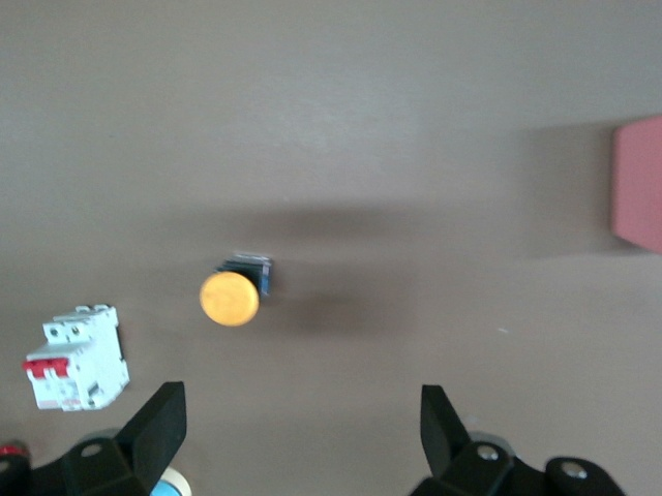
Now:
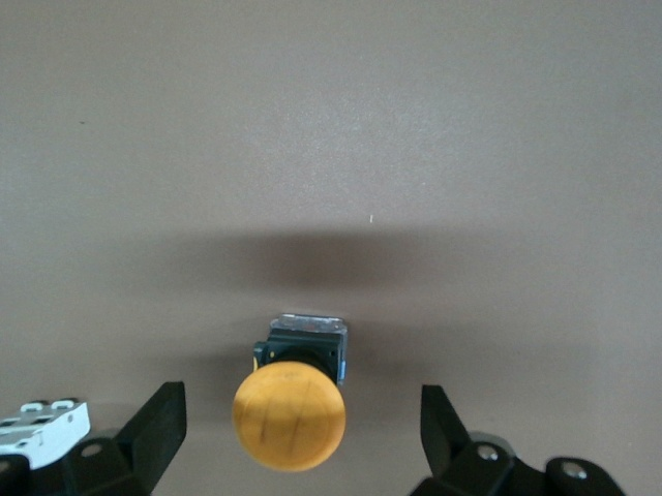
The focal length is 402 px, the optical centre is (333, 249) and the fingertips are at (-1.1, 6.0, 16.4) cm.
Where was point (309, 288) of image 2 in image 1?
[250, 239]
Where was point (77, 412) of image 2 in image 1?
[110, 312]
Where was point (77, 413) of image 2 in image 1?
[110, 313]
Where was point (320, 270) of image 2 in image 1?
[256, 228]
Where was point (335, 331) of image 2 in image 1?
[261, 263]
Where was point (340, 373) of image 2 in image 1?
[264, 286]
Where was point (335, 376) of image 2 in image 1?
[257, 285]
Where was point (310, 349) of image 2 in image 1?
[244, 270]
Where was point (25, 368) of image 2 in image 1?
[76, 285]
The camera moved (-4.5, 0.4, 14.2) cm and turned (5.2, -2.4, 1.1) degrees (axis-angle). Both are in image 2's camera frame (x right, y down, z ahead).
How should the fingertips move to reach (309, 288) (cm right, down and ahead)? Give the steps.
Same point in image 1: (250, 239)
Lens distortion: small
Without the rotation = (250, 239) rotated by (-5.2, 2.4, -1.1) degrees = (267, 277)
Shift in x = 267 - 309 = -42 px
Pixels from centre = 267 - 333 = -66 px
Depth = (focal length * move right - pixels from centre * move ahead) / shift = (402 * (-4.5) - (-66) * 14.2) / (-42) = (-1809 - (-937.2)) / (-42) = -871.8 / (-42) = 20.8 cm
Right of the camera = (x - centre x) * depth / focal length = (309 - 333) * 20.8 / 402 = -1.2 cm
Down from the camera = (y - centre y) * depth / focal length = (288 - 249) * 20.8 / 402 = 2.0 cm
Offset = (right, down, depth) - fingertips = (-1.2, 2.0, 20.8) - (-1.1, 6.0, 16.4) = (-0.1, -4.0, 4.4) cm
Would the fingertips close on that exact spot? no
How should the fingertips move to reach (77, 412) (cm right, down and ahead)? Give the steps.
Same point in image 1: (110, 312)
Lens distortion: small
Without the rotation = (110, 312) rotated by (-5.2, 2.4, -1.1) degrees = (129, 352)
Shift in y = 352 - 412 = -60 px
Pixels from centre = 352 - 249 = 103 px
Depth = (focal length * move down - pixels from centre * move ahead) / shift = (402 * 0.4 - 103 * 14.2) / (-60) = (160.8 - 1462.6) / (-60) = -1301.8 / (-60) = 21.7 cm
Right of the camera ≈ -14.0 cm
Down from the camera ≈ 8.9 cm
Offset = (right, down, depth) - fingertips = (-14.0, 8.9, 21.7) - (-1.1, 6.0, 16.4) = (-12.9, 2.9, 5.3) cm
Would the fingertips close on that exact spot? no
